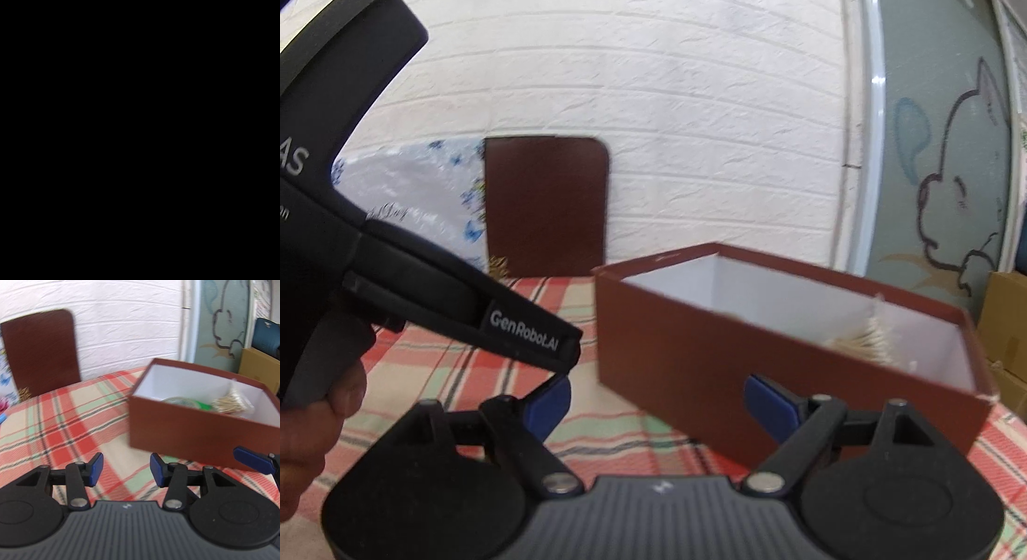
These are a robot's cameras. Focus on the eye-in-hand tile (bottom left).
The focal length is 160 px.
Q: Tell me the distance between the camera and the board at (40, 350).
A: ~33.3 cm
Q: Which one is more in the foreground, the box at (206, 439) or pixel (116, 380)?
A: the box at (206, 439)
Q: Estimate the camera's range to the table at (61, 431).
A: ~28.5 cm
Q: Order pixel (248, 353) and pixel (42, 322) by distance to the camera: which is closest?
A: pixel (42, 322)
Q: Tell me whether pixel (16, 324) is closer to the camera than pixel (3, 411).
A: yes
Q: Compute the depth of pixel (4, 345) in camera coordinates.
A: ~26.0 cm
